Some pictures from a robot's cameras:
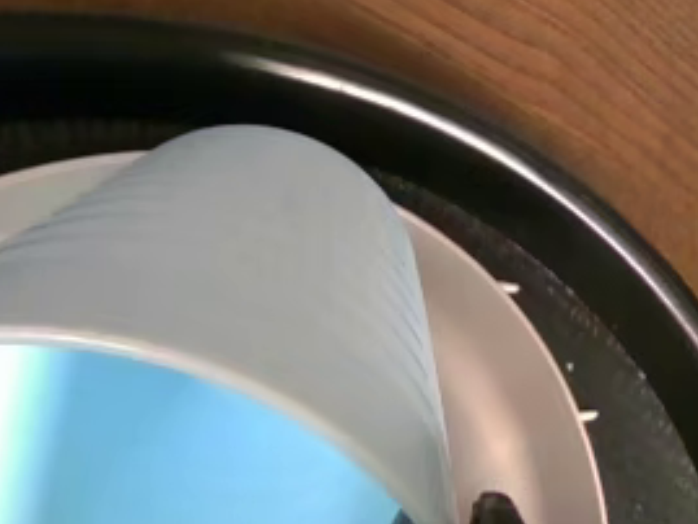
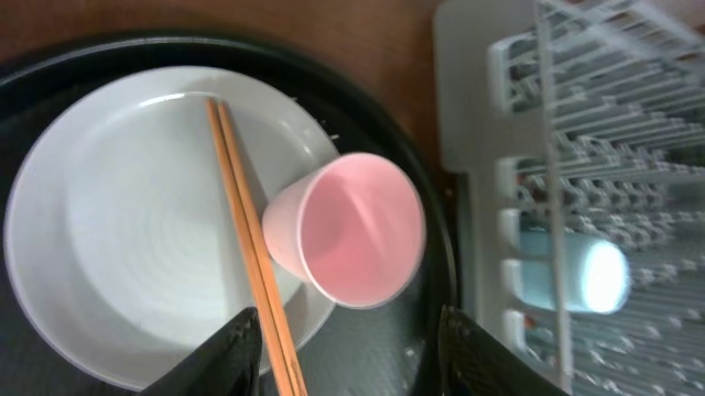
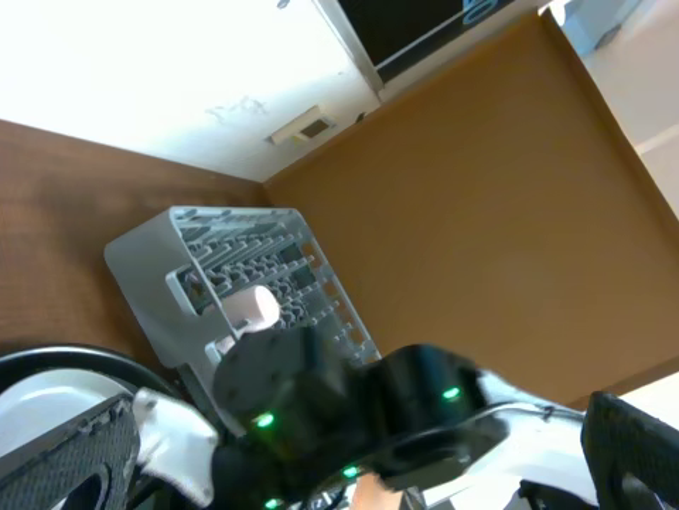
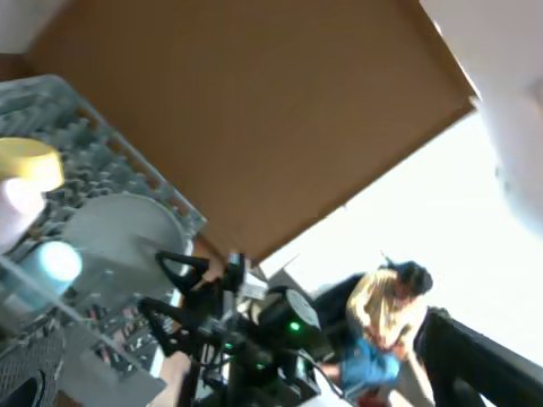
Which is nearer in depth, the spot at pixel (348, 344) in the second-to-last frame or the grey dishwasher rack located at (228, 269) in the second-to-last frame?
The grey dishwasher rack located at (228, 269) in the second-to-last frame, by the look of it.
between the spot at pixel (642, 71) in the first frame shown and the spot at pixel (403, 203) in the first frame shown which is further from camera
Probably the spot at pixel (642, 71) in the first frame shown.
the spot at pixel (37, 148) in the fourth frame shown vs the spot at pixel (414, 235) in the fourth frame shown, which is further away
I think the spot at pixel (414, 235) in the fourth frame shown.
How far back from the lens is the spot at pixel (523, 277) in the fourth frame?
Roughly 310.5 centimetres from the viewpoint.
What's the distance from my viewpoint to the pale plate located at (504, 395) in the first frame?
I'd estimate 19.7 centimetres.
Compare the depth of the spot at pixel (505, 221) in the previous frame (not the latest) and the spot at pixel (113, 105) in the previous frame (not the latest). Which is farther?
The spot at pixel (505, 221) in the previous frame (not the latest) is farther.
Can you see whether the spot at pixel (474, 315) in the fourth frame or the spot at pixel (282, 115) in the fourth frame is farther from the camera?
That's the spot at pixel (474, 315) in the fourth frame.
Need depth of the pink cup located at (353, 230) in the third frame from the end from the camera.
About 21.3 centimetres from the camera.
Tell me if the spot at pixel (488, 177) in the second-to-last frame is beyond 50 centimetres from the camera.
yes
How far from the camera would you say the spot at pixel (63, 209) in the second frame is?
18.8 centimetres, roughly.
